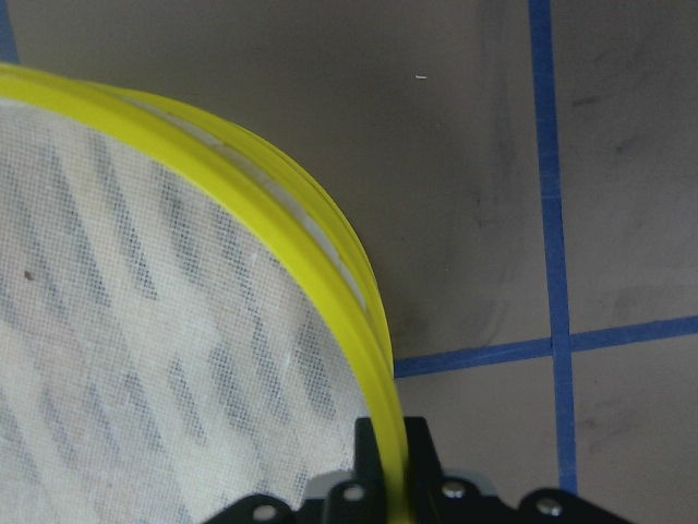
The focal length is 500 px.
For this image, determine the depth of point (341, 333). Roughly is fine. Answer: ~0.13 m.
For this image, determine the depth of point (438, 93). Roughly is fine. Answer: ~0.23 m.
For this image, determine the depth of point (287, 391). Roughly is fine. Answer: ~0.19 m.
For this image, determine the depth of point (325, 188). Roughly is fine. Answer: ~0.24 m.
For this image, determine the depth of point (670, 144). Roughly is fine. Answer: ~0.24 m.
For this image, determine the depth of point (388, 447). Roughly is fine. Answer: ~0.13 m.
